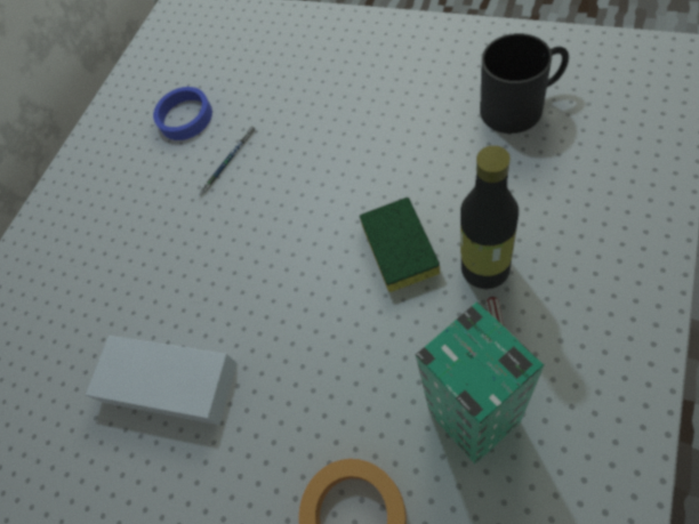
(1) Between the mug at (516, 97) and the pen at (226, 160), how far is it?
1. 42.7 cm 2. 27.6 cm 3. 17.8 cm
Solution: 1. 42.7 cm
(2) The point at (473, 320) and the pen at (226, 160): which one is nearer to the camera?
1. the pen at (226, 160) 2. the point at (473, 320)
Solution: 2. the point at (473, 320)
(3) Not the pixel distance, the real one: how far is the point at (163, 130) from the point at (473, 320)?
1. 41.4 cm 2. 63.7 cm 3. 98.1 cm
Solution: 2. 63.7 cm
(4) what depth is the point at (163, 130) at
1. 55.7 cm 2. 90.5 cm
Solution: 2. 90.5 cm
